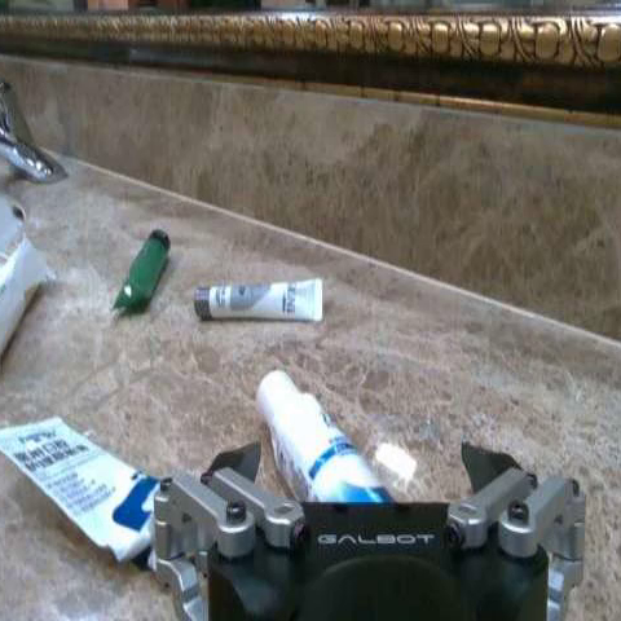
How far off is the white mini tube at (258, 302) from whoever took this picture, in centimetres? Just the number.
37.8

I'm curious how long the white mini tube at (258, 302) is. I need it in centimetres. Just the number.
11.5

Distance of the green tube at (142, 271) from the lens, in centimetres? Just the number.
41.7

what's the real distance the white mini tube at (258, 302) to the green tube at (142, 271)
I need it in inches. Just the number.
5.2

